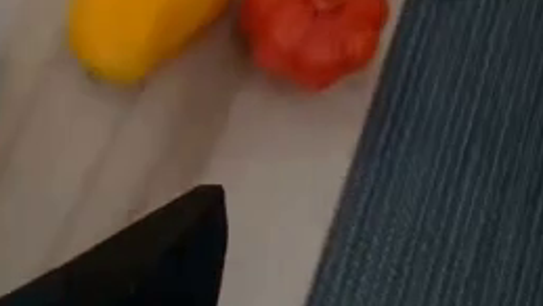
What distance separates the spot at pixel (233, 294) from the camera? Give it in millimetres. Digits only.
350
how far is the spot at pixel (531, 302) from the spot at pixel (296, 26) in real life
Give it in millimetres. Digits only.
211
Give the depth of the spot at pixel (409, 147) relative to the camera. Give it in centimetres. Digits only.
38.3
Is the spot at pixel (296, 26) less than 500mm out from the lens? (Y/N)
Y
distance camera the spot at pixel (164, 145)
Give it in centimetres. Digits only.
35.4
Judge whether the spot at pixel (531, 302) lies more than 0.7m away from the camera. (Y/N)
N
